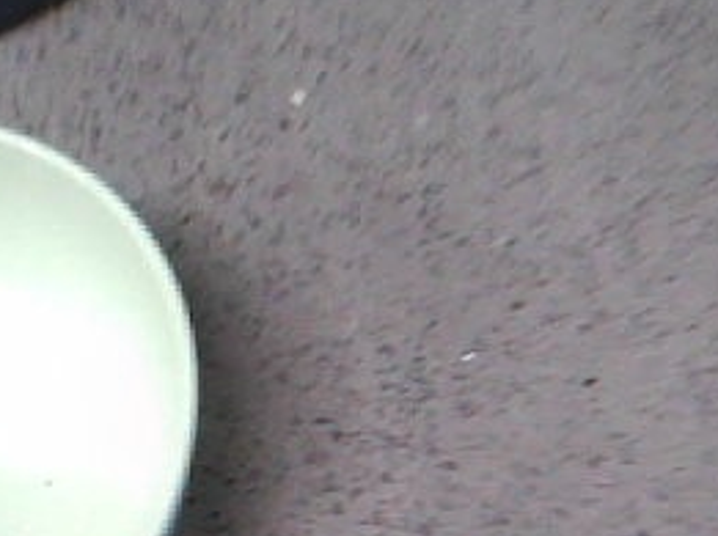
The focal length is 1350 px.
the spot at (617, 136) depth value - 33.6 cm.
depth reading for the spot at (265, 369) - 30.6 cm.
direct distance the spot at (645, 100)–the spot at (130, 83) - 12.8 cm.
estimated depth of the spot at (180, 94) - 34.8 cm.
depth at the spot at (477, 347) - 30.7 cm.
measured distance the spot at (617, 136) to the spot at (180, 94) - 10.8 cm.
